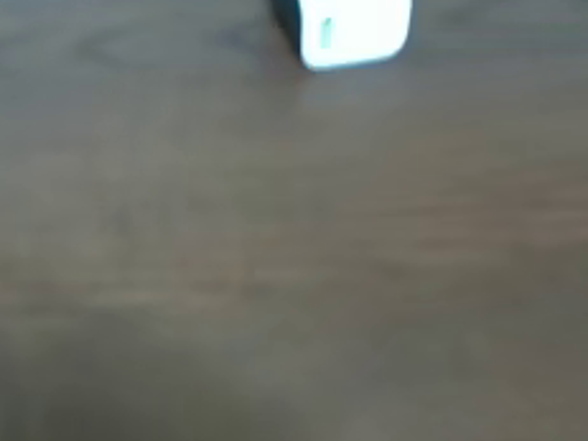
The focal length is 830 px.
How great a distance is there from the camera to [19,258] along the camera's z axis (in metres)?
0.49

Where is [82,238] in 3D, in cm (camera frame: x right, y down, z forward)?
(-13.1, 1.1, 50.9)

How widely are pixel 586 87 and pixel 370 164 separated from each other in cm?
20.7

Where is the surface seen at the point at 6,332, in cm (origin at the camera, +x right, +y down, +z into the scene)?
(-16.2, 6.3, 46.0)

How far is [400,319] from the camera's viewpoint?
49.4 cm

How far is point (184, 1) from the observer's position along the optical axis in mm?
680

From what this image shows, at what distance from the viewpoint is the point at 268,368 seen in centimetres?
46.4

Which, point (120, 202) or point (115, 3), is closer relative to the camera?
point (120, 202)

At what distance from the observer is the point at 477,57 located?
671mm

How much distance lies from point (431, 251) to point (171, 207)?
0.17 meters

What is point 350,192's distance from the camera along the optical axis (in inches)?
21.93

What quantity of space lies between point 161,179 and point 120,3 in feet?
0.66

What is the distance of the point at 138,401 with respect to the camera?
442 mm

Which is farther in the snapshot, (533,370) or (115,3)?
(115,3)

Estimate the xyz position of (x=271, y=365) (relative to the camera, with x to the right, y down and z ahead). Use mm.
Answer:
(-13, 81, 465)

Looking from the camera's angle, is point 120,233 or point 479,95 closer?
point 120,233

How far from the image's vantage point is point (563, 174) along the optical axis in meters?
0.59

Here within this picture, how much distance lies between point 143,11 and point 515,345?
1.283ft

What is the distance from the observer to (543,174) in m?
0.59

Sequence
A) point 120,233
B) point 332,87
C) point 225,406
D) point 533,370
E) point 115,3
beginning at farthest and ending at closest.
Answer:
1. point 115,3
2. point 332,87
3. point 120,233
4. point 533,370
5. point 225,406

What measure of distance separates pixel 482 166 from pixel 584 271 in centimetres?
10.2

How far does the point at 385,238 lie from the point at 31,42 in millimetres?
313

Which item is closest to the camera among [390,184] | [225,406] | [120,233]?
[225,406]
